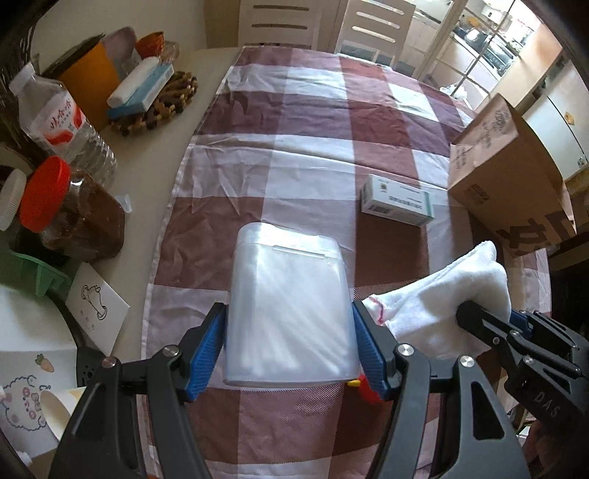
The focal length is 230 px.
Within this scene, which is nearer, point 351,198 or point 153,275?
point 153,275

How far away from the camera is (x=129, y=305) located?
0.659 feet

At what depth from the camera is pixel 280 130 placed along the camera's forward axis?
28.2 centimetres

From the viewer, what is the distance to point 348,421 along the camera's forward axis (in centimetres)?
19.0

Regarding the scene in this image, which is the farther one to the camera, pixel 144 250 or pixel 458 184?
pixel 458 184

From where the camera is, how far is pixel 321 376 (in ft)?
0.29

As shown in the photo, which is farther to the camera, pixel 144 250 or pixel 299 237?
pixel 144 250

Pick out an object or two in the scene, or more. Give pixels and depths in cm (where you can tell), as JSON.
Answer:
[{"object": "water bottle", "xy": [59, 118]}, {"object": "red-lidded jar", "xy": [70, 213]}, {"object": "blue box", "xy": [142, 97], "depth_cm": 23.5}, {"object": "orange container", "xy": [92, 85]}]

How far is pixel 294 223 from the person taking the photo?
246mm

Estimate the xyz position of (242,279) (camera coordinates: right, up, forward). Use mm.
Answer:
(-21, -15, 100)

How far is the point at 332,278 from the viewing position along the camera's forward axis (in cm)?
11.5

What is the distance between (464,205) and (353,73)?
337 millimetres

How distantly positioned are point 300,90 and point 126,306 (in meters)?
0.40

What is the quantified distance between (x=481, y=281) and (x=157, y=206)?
12.43 inches

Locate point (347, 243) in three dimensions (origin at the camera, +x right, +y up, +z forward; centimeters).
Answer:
(6.5, 0.4, 24.6)

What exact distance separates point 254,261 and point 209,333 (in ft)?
0.13

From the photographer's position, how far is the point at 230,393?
0.19 meters

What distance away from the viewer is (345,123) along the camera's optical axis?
300 mm
